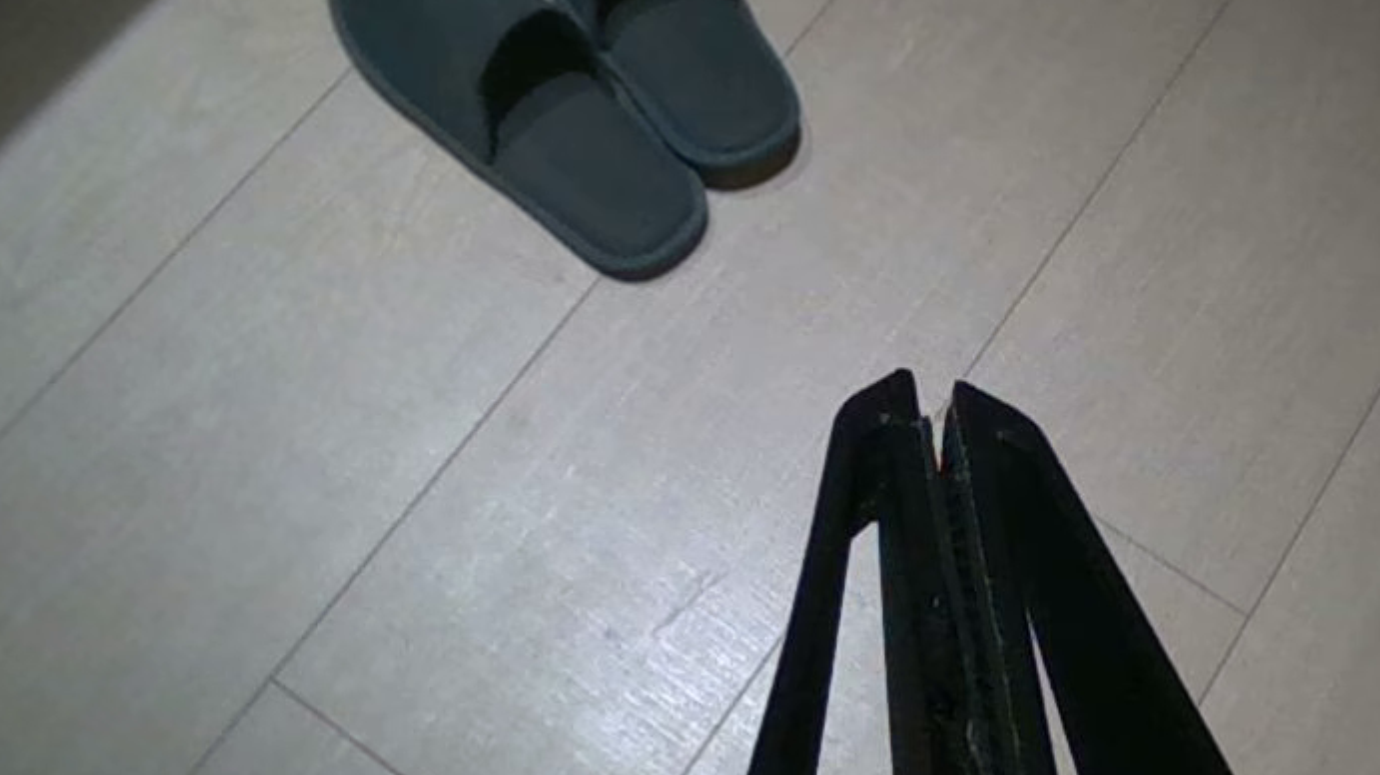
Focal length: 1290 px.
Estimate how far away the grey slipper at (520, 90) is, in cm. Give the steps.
Actual span ≈ 9.8 cm
Edges: (457, 156), (578, 31)
Span in the image = √((578 − 457)² + (156 − 31)²) = 174 px
Depth = focal length × actual span ÷ span in the image = 1290 × 9.8 ÷ 174 = 72.7 cm
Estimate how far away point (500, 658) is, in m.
0.66
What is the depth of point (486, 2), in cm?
69.4
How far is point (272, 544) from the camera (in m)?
0.67
